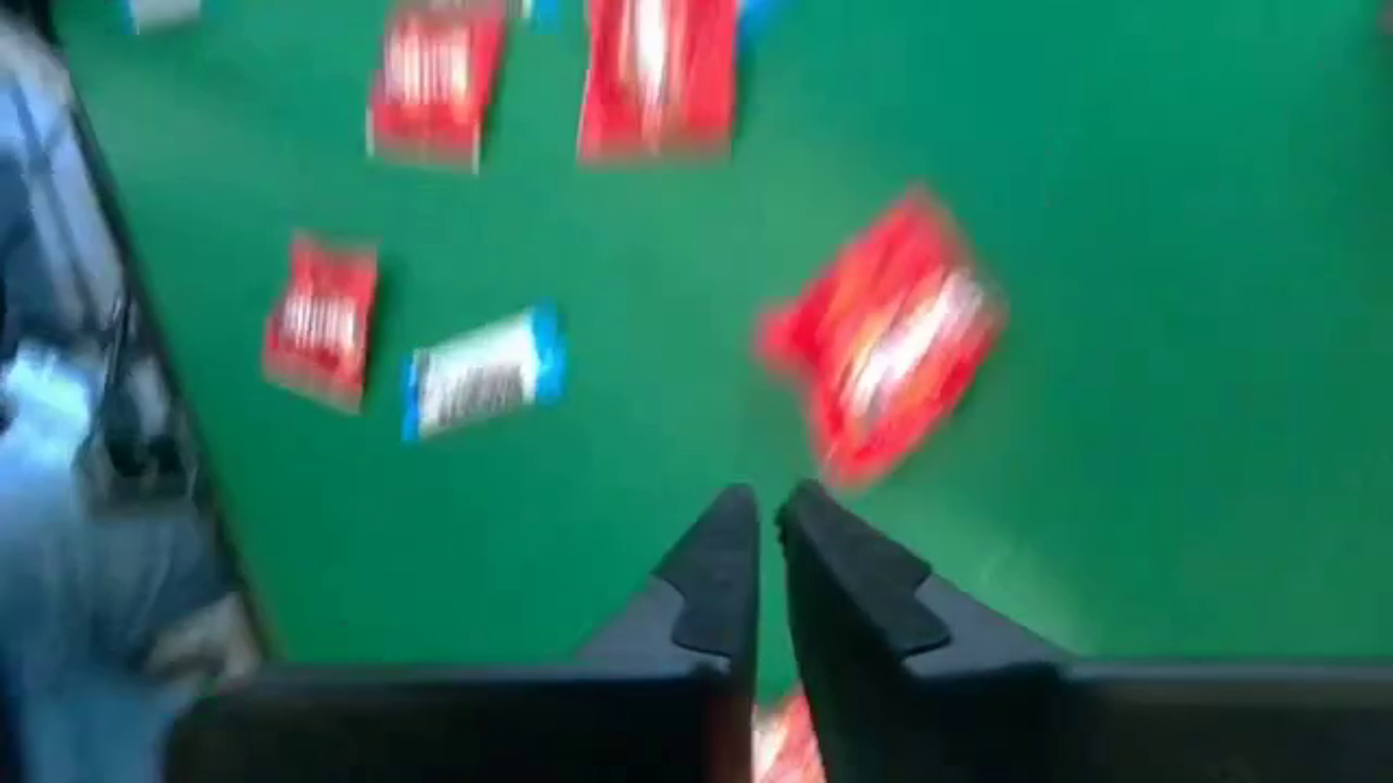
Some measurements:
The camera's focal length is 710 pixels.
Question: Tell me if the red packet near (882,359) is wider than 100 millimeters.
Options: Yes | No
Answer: No

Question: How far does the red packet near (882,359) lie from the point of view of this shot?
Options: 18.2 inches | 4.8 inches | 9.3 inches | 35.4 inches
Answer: 9.3 inches

